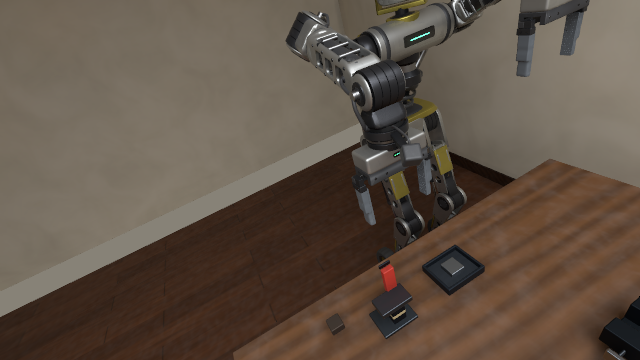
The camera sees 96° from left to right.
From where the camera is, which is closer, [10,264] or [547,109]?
[547,109]

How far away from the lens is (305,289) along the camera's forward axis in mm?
1699

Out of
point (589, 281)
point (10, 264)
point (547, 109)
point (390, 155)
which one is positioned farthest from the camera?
point (10, 264)

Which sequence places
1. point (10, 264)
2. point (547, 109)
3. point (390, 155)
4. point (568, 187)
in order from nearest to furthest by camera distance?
1. point (390, 155)
2. point (568, 187)
3. point (547, 109)
4. point (10, 264)

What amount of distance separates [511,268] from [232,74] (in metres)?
2.591

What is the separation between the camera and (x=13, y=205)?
2325mm

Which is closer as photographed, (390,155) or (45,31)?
(390,155)

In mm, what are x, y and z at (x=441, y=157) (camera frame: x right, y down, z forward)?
(518, -96, 1230)

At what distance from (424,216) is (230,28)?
2179mm

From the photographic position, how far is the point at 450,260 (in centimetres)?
64.2

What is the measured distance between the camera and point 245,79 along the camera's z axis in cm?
267.1

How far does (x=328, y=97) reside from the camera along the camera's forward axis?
309.5 cm

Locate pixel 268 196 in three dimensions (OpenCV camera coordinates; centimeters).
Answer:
(-46.8, 15.0, 262.7)

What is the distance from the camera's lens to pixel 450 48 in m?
1.845

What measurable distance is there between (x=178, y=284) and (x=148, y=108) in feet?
4.840

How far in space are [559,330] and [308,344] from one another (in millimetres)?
455

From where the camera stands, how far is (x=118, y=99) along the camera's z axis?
2330mm

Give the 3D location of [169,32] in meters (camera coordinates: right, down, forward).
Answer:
(-1.194, -1.170, 2.291)

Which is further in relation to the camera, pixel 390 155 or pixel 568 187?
pixel 568 187

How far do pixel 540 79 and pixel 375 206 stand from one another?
1.199 meters

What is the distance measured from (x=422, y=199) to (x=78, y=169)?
9.112 ft

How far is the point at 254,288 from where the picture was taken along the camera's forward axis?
180.7 centimetres

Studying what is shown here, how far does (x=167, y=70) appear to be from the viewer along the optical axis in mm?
2389
